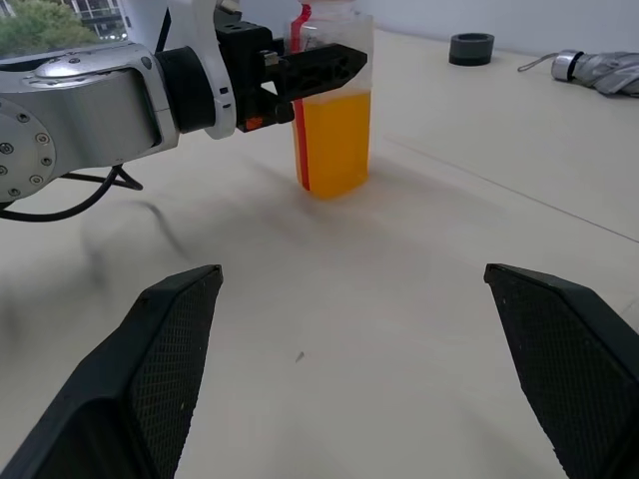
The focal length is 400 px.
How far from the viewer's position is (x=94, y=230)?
337 millimetres

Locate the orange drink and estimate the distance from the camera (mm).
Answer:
(334,140), 309 mm

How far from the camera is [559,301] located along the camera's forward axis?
7.3 centimetres

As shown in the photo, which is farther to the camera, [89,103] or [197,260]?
[197,260]

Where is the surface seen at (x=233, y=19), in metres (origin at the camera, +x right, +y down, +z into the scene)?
(-0.052, -0.148, 0.260)

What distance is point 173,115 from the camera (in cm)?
24.1

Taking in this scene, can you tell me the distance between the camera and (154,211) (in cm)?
35.2

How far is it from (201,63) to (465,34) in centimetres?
54.8

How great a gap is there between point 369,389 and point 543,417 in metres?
0.122

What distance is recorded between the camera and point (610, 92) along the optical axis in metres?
0.452

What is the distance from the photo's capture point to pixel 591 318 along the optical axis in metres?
0.068

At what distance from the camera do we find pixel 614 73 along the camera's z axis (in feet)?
1.470

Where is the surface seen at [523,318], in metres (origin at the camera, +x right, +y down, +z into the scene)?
(0.046, 0.017, 0.085)

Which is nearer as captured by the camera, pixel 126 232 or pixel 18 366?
pixel 18 366

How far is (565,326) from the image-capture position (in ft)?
0.234

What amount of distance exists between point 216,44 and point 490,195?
23.4 centimetres

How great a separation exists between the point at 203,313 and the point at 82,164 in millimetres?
191

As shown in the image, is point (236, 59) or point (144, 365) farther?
point (236, 59)
